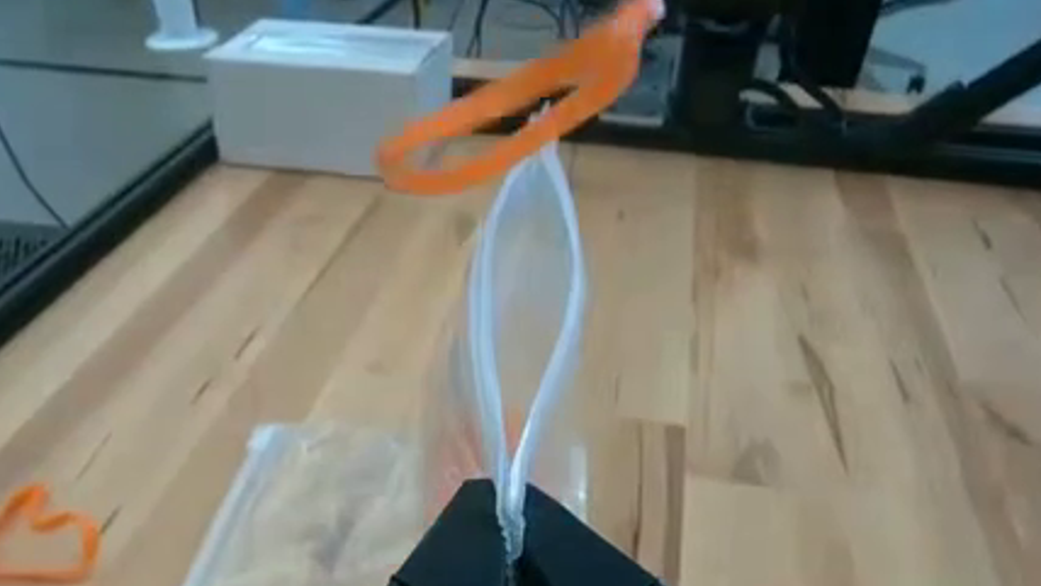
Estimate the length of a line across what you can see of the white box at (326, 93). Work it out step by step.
True span ~ 11.3 cm
Edge pixels: (321, 170), (332, 24)
Span in the image = sqrt((332 - 321)**2 + (170 - 24)**2) = 146 px
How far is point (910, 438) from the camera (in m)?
0.366
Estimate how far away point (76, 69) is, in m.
3.117
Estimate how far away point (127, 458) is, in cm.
36.0
